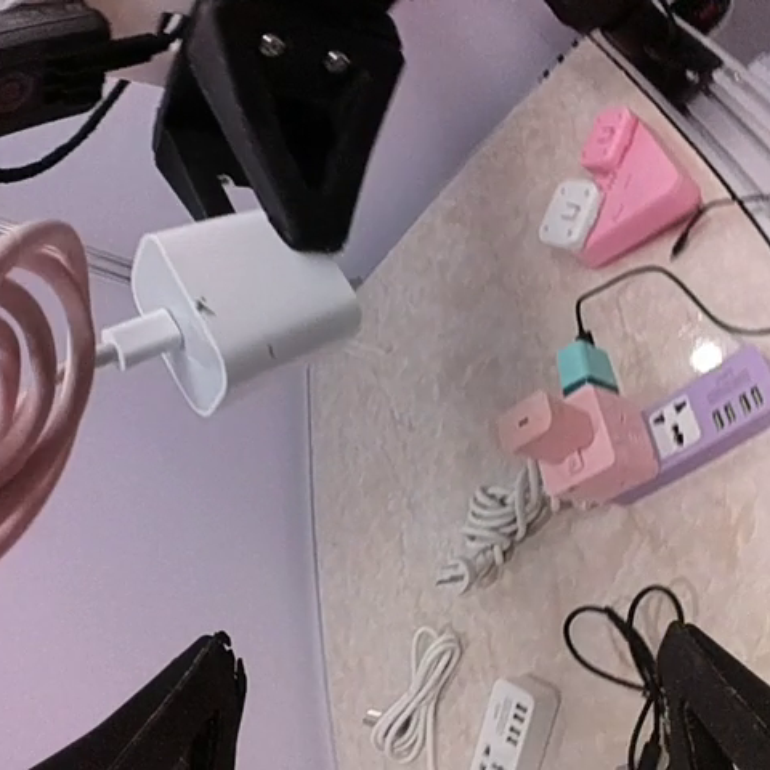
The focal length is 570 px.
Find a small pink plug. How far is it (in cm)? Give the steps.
Position in the image: (544, 429)
Edge pixels: (507, 451), (578, 409)
Size in pixels = √((578 - 507)² + (451 - 409)²) = 82 px
True size ≈ 5.2 cm
Depth = focal length · true size / size in pixels = 570 · 5.2 / 82 = 36.1 cm
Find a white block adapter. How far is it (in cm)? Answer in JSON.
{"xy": [252, 303], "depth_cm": 12.3}
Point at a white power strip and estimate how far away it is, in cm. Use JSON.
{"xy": [520, 714], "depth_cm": 39.8}
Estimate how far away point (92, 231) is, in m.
0.814
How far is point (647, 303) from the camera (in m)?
0.452
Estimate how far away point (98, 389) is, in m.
0.750
